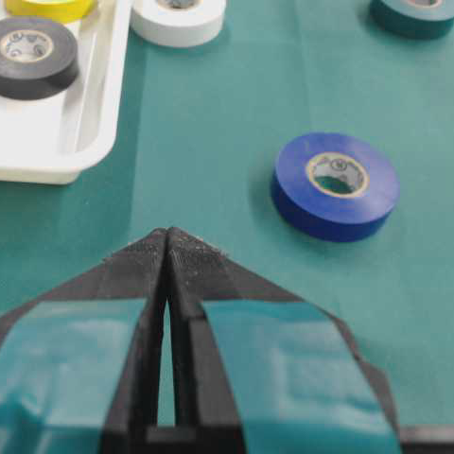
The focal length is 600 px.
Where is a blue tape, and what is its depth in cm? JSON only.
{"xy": [329, 215], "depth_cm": 32.4}
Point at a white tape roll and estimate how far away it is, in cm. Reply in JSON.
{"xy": [167, 23], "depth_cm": 43.6}
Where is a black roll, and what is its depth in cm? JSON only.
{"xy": [26, 56], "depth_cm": 39.5}
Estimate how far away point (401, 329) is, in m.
0.306
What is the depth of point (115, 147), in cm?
37.7
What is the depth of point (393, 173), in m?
0.344
